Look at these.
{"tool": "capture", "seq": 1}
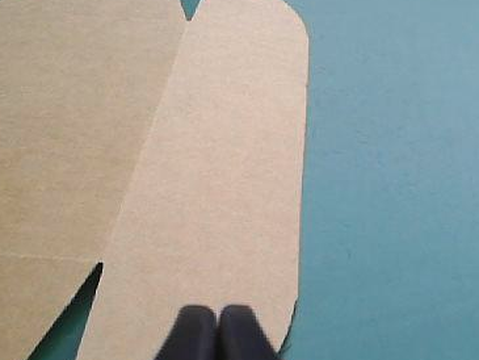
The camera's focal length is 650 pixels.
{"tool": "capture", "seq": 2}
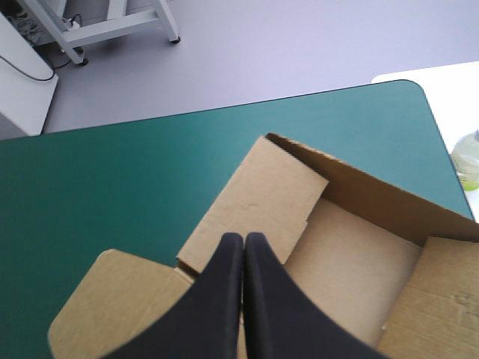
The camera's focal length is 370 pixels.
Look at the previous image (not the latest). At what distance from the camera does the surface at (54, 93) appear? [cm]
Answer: 40.0
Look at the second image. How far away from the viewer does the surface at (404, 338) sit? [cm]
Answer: 37.0
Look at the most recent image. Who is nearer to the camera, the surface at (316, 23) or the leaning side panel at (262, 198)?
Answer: leaning side panel at (262, 198)
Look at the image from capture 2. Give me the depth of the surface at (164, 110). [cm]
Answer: 140.5
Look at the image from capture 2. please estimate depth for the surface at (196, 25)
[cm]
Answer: 162.1
